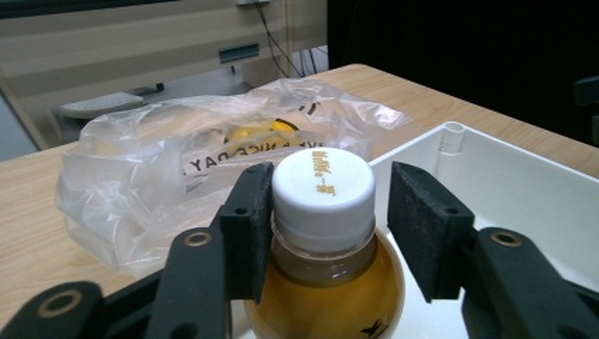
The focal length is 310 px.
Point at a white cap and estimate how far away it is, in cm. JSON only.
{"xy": [322, 177], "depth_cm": 9.0}
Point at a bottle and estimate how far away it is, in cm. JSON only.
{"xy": [334, 283], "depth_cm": 8.8}
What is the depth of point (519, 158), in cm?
25.1
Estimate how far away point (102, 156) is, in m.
0.235
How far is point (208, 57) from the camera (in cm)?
141.9
